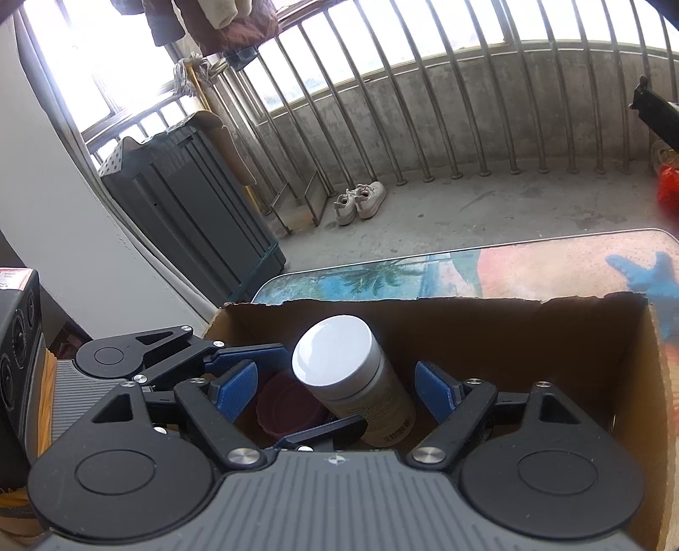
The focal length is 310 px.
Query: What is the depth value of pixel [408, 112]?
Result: around 128.0 centimeters
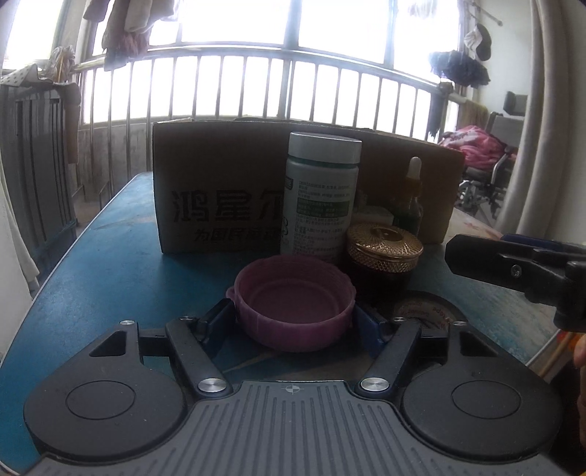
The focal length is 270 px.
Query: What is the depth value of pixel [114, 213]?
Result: around 27.4 centimeters
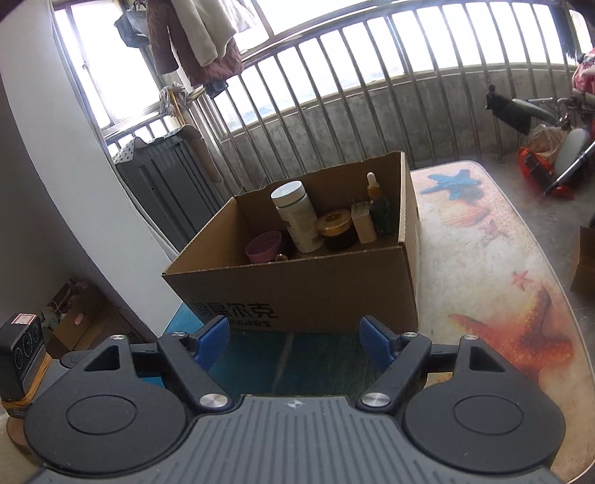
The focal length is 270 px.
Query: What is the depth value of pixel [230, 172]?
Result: around 208.7 centimeters
